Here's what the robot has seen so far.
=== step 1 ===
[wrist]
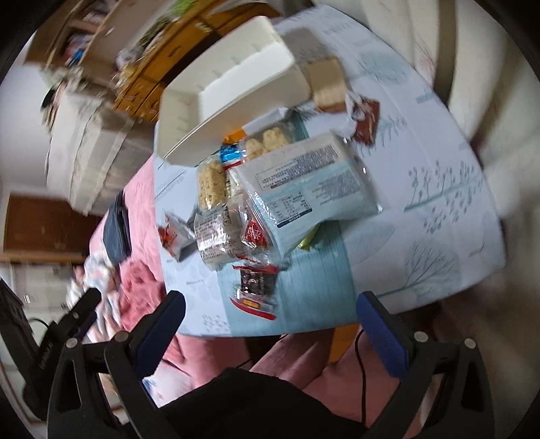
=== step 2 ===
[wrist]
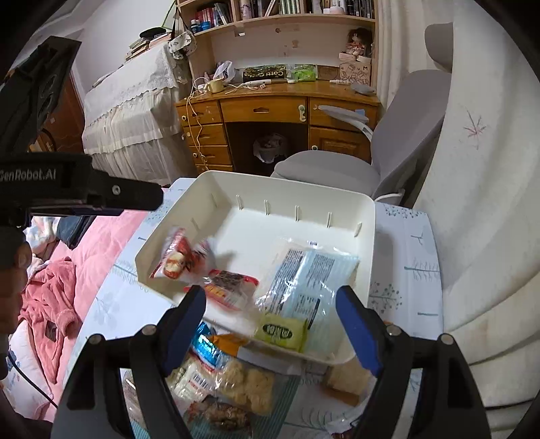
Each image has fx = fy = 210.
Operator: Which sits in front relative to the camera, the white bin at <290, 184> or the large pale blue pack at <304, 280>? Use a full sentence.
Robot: Between the white bin at <290, 184> and the large pale blue pack at <304, 280>, the one that comes first in depth is the large pale blue pack.
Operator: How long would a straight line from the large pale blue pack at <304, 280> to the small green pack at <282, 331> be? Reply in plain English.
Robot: Straight-line distance, the large pale blue pack at <304, 280> to the small green pack at <282, 331>: 0.074 metres.
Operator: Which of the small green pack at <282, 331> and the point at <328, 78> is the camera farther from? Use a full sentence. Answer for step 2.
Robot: Given the small green pack at <282, 331> and the point at <328, 78>, the farther one from the lens is the point at <328, 78>.
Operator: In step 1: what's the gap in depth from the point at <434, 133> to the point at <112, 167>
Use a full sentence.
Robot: The extra depth of the point at <112, 167> over the point at <434, 133> is 1.125 metres.
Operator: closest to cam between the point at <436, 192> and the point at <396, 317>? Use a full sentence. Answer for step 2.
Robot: Between the point at <436, 192> and the point at <396, 317>, the one more in the foreground is the point at <396, 317>.
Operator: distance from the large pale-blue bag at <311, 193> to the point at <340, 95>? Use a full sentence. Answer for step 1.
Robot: The estimated distance from the point at <340, 95> to the large pale-blue bag at <311, 193> is 0.167 metres.
